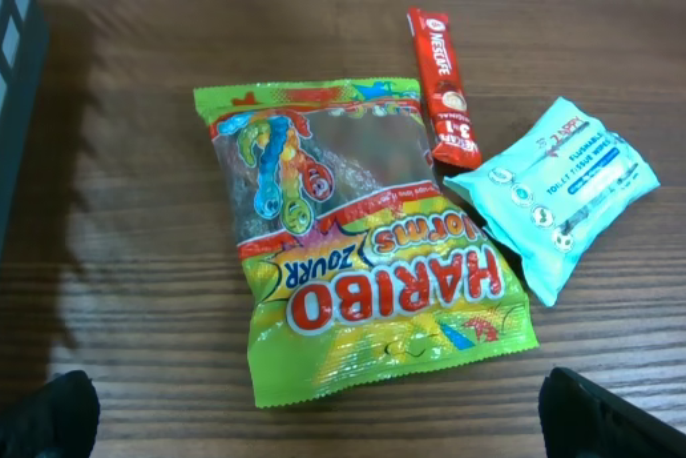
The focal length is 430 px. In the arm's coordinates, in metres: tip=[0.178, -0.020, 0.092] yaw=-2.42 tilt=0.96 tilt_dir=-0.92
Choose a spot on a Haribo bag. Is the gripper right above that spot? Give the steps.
Haribo bag: at (390, 294)
Where the gripper would land: (293, 433)
Error right in the image ≈ 0.040 m
Error up in the image ≈ 0.056 m
Image right, in the arm's axes = (cos(yaw), sin(yaw)) = (cos(-2.42), sin(-2.42)) = (-0.751, -0.661)
Image up, in the arm's axes = (-sin(yaw), cos(yaw)) = (0.661, -0.751)
Move = error right × image right + error up × image up = 0.040 × (-0.751, -0.661) + 0.056 × (0.661, -0.751) = (0.007, -0.068) m
New position = tip + move = (0.178, -0.020) + (0.007, -0.068) = (0.185, -0.088) m
Distance to move = √(0.007² + (-0.068)²) = 0.068 m
Lined up (within 0.02 m)? 0.068 ≥ 0.02, so no
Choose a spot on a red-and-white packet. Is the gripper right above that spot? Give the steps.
Red-and-white packet: at (457, 152)
Where the gripper would land: (293, 433)
Error right in the image ≈ 0.092 m
Error up in the image ≈ 0.156 m
Image right, in the arm's axes = (cos(yaw), sin(yaw)) = (cos(-2.42), sin(-2.42)) = (-0.751, -0.661)
Image up, in the arm's axes = (-sin(yaw), cos(yaw)) = (0.661, -0.751)
Move = error right × image right + error up × image up = 0.092 × (-0.751, -0.661) + 0.156 × (0.661, -0.751) = (0.034, -0.178) m
New position = tip + move = (0.178, -0.020) + (0.034, -0.178) = (0.212, -0.198) m
Distance to move = √(0.034² + (-0.178)²) = 0.181 m
Lined up (within 0.02 m)? 0.181 ≥ 0.02, so no
